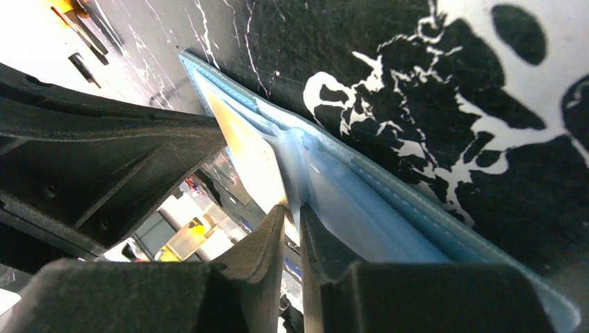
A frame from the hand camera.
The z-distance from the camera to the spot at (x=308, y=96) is 9 cm.
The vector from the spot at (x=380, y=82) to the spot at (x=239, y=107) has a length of 7 cm.
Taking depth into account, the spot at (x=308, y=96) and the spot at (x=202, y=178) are 32 cm apart.
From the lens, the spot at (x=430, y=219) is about 8 cm away.
